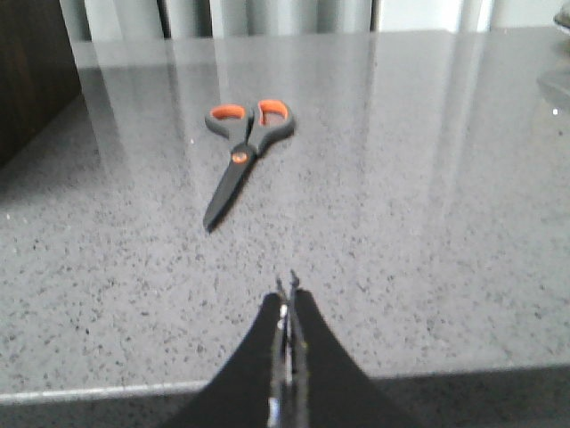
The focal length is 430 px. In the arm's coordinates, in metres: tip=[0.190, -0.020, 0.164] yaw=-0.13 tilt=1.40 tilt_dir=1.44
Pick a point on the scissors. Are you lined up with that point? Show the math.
Scissors: at (250, 131)
Where the gripper would land, going straight down: below the image
Offset right in the image ≈ -0.029 m
Offset up in the image ≈ 0.259 m
Image right, in the arm's axes = (cos(yaw), sin(yaw)) = (cos(-0.13), sin(-0.13)) = (0.992, -0.130)
Image up, in the arm's axes = (-sin(yaw), cos(yaw)) = (0.130, 0.992)
Move = offset right * image right + offset up * image up = -0.029 * (0.992, -0.130) + 0.259 * (0.130, 0.992) = (0.005, 0.261) m
Target = tip + move = (0.190, -0.020) + (0.005, 0.261) = (0.195, 0.241) m
Distance to move = sqrt(0.005^2 + 0.261^2) = 0.261 m
Lined up (within 0.02 m)? 0.261 >= 0.02, so no
